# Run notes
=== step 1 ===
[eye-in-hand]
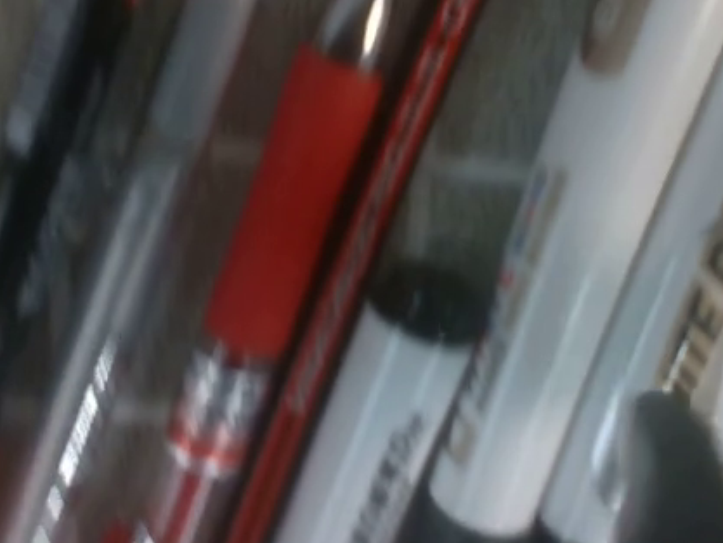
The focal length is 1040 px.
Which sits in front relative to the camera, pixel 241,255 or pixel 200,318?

pixel 241,255

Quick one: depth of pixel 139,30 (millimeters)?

139 millimetres

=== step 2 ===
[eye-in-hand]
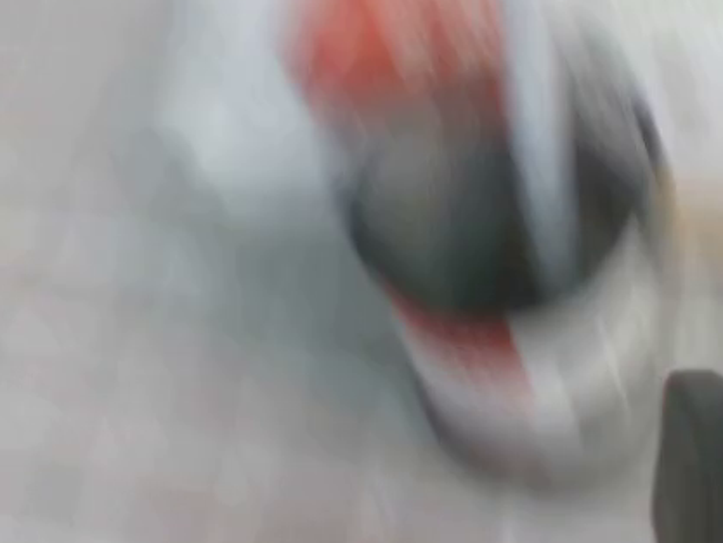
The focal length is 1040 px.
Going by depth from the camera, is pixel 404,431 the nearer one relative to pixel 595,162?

no

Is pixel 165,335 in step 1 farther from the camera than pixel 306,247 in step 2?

no

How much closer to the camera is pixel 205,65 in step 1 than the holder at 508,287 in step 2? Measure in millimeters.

152 millimetres

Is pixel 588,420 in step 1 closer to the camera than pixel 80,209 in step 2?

yes

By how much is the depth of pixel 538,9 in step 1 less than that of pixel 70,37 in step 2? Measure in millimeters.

392 millimetres

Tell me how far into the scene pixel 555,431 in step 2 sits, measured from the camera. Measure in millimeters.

337 millimetres

